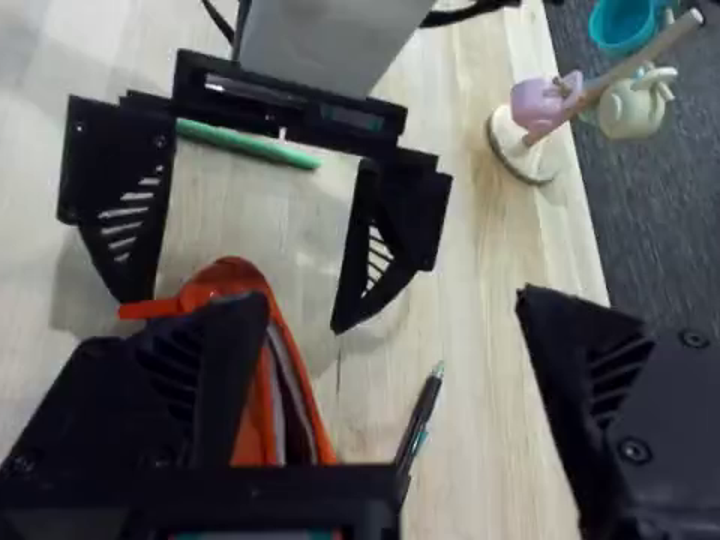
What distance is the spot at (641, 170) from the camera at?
2.526 m
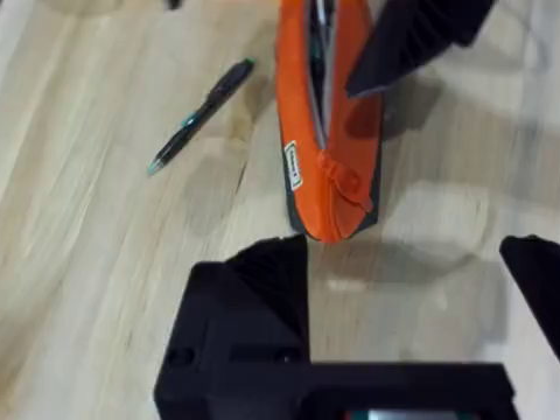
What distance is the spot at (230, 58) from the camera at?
0.422 m
